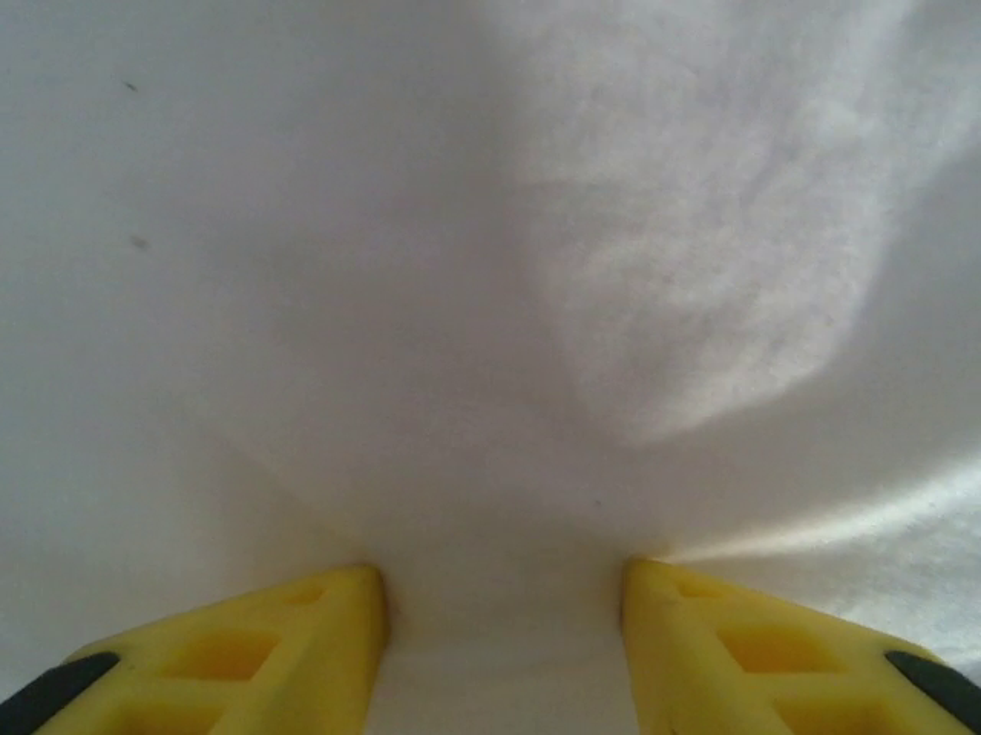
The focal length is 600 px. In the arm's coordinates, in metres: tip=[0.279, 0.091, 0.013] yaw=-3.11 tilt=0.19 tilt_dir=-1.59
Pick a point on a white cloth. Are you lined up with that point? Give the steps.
White cloth: at (460, 230)
Where the gripper would land: (499, 587)
Error right in the picture ~ -0.005 m
Error up in the picture ~ 0.055 m
Picture right, in the arm's axes = (cos(yaw), sin(yaw)) = (cos(-3.11), sin(-3.11)) = (-1.000, -0.032)
Picture up, in the arm's axes = (-sin(yaw), cos(yaw)) = (0.032, -1.000)
Move = error right * picture right + error up * picture up = -0.005 * (-1.000, -0.032) + 0.055 * (0.032, -1.000) = (0.007, -0.055) m
New position = tip + move = (0.279, 0.091) + (0.007, -0.055) = (0.286, 0.036) m
Distance to move = sqrt(0.007**2 + (-0.055)**2) = 0.055 m
Lined up (within 0.02 m)? 0.055 >= 0.02, so no
